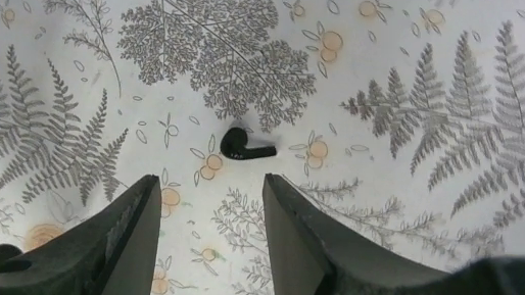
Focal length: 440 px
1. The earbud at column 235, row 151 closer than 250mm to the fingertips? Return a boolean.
true
